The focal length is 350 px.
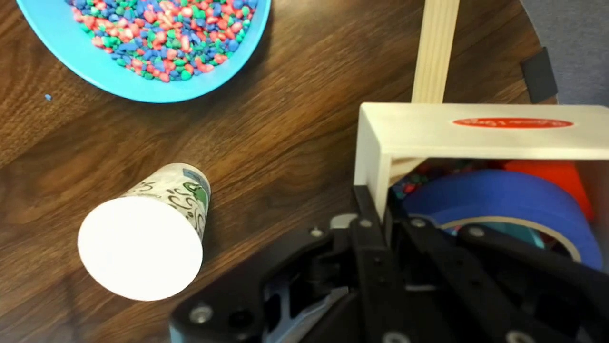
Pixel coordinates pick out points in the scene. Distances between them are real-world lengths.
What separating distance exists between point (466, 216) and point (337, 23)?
0.23m

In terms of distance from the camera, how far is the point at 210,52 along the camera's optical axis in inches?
11.21

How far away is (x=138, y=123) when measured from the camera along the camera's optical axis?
341 millimetres

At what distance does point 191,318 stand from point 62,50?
0.855 ft

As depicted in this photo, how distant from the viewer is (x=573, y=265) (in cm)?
10.3

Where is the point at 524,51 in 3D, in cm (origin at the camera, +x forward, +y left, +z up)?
(33.8, -21.1, 11.8)

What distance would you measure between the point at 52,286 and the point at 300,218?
0.29 metres

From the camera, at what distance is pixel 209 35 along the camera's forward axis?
28.2 cm

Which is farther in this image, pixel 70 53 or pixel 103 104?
pixel 103 104

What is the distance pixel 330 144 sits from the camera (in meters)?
0.36

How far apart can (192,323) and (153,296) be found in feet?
0.75

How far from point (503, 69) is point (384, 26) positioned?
128mm

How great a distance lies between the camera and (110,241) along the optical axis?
25.7 cm

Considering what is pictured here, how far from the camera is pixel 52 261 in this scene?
39.0cm

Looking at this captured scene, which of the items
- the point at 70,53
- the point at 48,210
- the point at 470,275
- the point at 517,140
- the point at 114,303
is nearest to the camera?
the point at 470,275

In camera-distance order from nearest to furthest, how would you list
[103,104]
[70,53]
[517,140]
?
[517,140]
[70,53]
[103,104]

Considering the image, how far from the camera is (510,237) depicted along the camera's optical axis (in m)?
0.12

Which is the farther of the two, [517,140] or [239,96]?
[239,96]

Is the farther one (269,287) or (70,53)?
(70,53)

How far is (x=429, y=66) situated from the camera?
0.34 metres

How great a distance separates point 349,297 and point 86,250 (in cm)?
24.1

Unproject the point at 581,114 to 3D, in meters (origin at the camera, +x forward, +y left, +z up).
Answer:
(0.175, -0.137, 0.029)

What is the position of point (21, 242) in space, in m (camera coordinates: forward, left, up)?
(0.378, 0.308, -0.075)
